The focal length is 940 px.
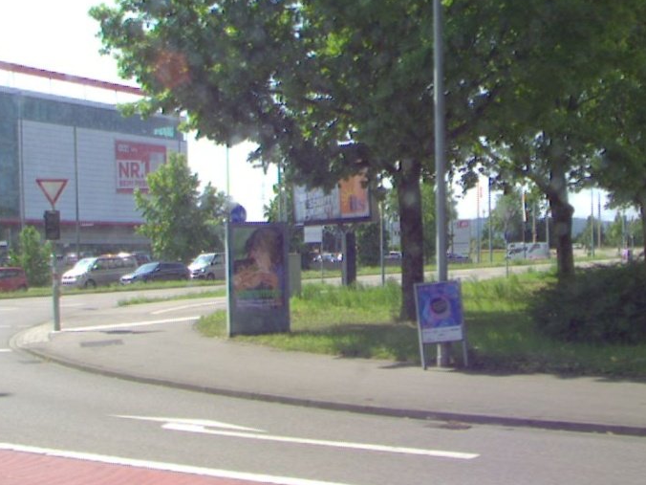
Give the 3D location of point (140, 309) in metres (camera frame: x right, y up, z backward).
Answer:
(-5.93, -2.11, -30.56)

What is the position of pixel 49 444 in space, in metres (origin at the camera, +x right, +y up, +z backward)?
(-2.69, -1.90, -9.17)

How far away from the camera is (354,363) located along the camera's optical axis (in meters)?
15.1

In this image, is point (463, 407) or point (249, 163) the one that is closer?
point (463, 407)

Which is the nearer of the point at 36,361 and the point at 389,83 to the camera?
the point at 389,83

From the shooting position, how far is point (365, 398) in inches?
462

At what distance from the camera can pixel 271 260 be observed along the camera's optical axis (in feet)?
67.8

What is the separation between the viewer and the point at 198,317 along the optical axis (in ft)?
85.3

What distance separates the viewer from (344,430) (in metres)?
10.0

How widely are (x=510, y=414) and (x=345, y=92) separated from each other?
9738mm

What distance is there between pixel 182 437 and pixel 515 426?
360 cm

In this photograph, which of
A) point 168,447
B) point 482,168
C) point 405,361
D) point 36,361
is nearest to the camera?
point 168,447

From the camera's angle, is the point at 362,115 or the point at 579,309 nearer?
the point at 579,309

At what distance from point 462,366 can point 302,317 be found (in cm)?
1159

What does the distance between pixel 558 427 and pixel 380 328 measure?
35.3 feet

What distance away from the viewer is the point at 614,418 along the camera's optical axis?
10.1 meters

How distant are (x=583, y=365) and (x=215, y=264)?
49.6 metres

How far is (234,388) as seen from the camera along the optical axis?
12.9 meters

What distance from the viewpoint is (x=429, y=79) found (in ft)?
51.8

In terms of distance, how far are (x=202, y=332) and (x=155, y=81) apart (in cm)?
570

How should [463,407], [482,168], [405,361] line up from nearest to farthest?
[463,407], [405,361], [482,168]

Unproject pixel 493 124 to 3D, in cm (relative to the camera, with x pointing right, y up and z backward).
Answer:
(412, 273, -2276)

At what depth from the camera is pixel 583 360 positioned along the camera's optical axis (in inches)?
536
